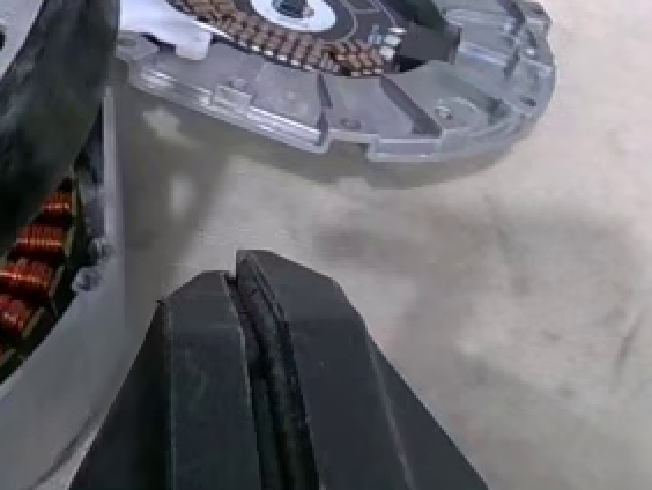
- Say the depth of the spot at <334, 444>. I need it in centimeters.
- 6.5 cm
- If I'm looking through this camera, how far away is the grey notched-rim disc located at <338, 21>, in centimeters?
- 15.5 cm
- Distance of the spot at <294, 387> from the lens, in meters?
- 0.070 m
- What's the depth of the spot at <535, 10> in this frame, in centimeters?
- 16.5 cm
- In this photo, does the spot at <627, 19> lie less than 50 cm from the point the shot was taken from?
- Yes
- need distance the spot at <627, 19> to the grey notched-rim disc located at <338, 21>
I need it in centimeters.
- 6.2 cm
